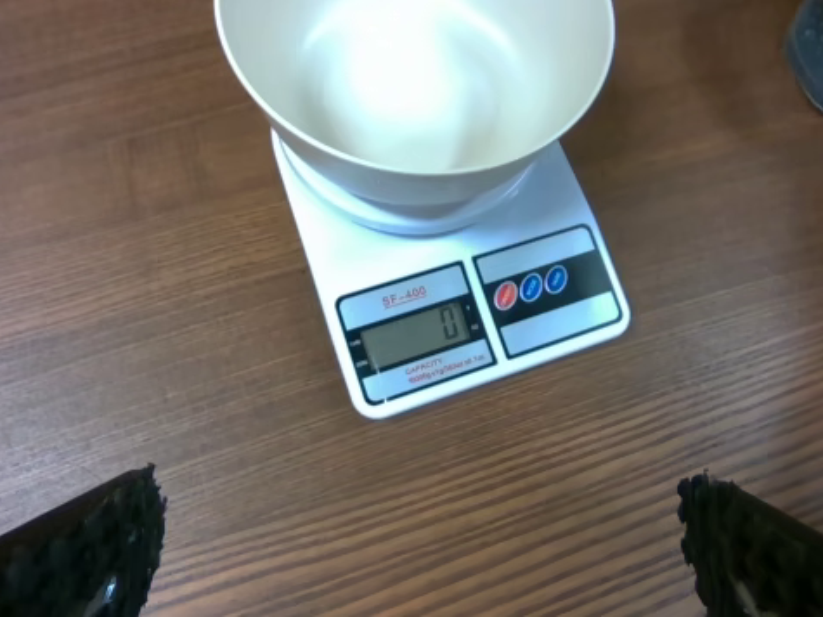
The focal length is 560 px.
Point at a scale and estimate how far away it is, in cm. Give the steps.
Pixel: (472, 290)
Edge pixels: (314, 281), (583, 195)
Size in pixels = √((583 − 314)² + (281 − 195)²) = 282 px
Actual size ≈ 15.0 cm
Depth = focal length × actual size ÷ size in pixels = 560 × 15.0 ÷ 282 = 29.8 cm
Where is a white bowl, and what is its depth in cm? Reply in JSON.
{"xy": [418, 89], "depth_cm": 29.3}
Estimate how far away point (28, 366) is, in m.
0.274
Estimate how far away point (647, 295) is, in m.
0.319
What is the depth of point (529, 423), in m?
0.291
